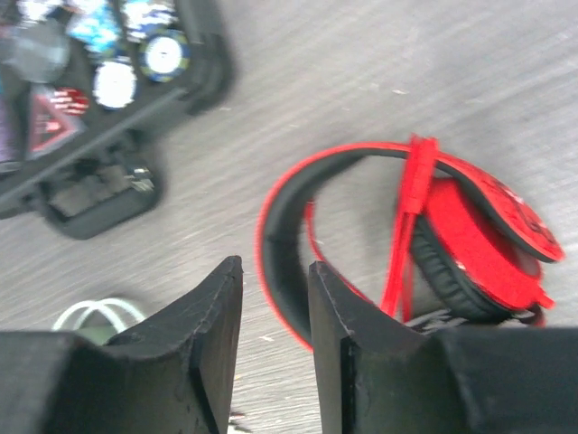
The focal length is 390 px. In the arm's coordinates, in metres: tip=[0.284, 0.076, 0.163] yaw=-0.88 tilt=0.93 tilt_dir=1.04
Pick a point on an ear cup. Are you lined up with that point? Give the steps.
Ear cup: at (457, 291)
Where the gripper would land, going straight down: (363, 241)
Gap right in the image ~ 0.064 m
Gap up in the image ~ -0.019 m
Image right, in the arm's axes = (cos(yaw), sin(yaw)) = (cos(-0.88), sin(-0.88)) = (0.637, -0.771)
Image up, in the arm's axes = (-sin(yaw), cos(yaw)) = (0.771, 0.637)
Move = gap right * image right + gap up * image up = 0.064 * (0.637, -0.771) + (-0.019) * (0.771, 0.637) = (0.026, -0.061) m
Goal = tip + move = (0.284, 0.076) + (0.026, -0.061) = (0.310, 0.015) m
Length of the move = sqrt(0.026**2 + (-0.061)**2) = 0.066 m
Lined up (within 0.02 m)? 0.066 >= 0.02, so no
